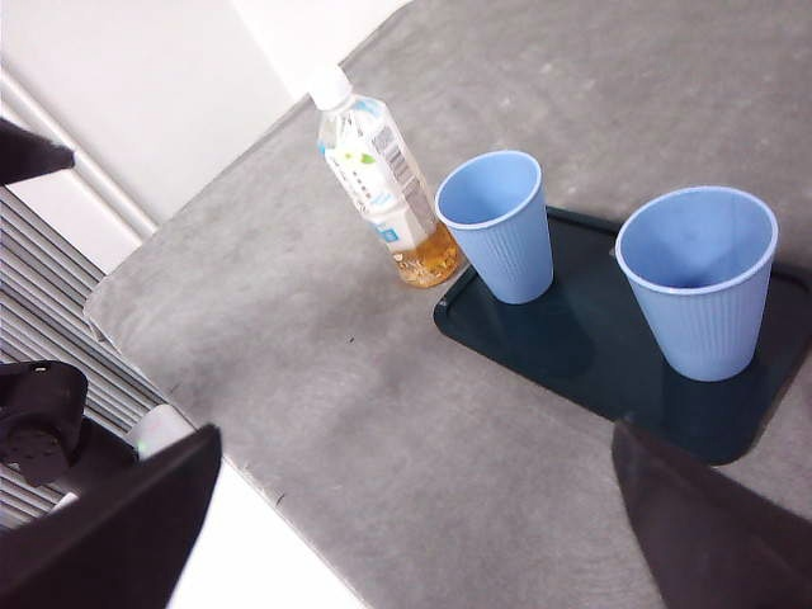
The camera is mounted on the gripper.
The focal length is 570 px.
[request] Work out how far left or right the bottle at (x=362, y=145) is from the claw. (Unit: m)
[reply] left: 0.043 m
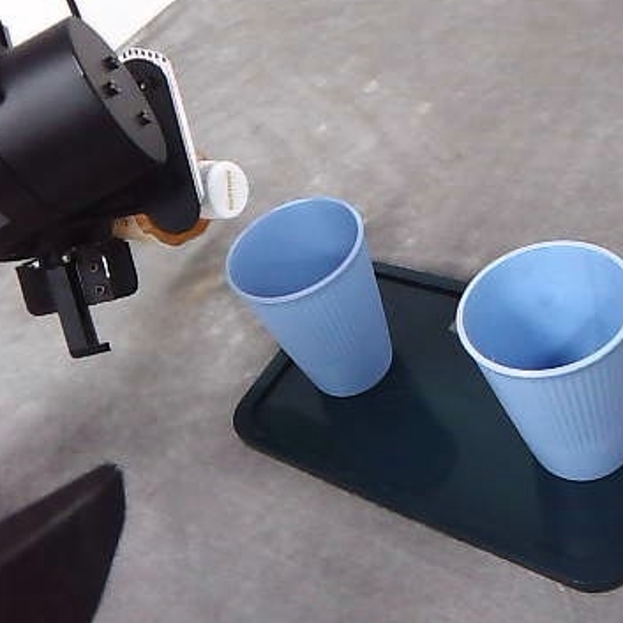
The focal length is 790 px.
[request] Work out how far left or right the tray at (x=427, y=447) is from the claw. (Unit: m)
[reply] right: 0.017 m
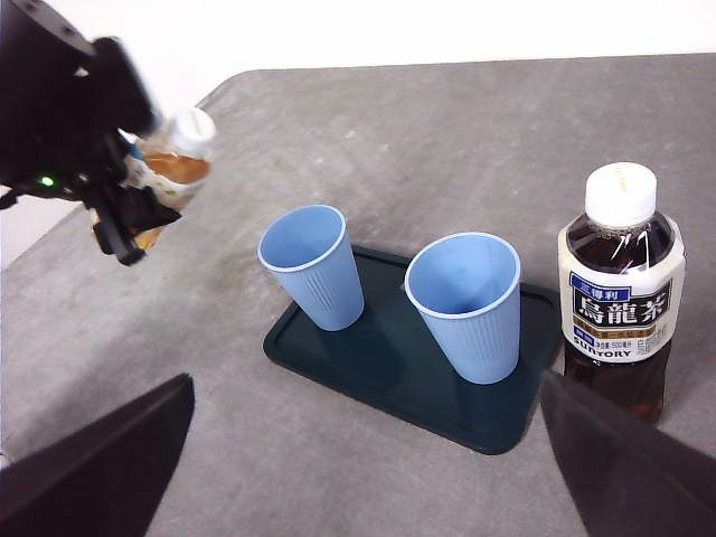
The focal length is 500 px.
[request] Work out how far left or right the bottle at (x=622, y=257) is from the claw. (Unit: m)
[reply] right: 0.124 m
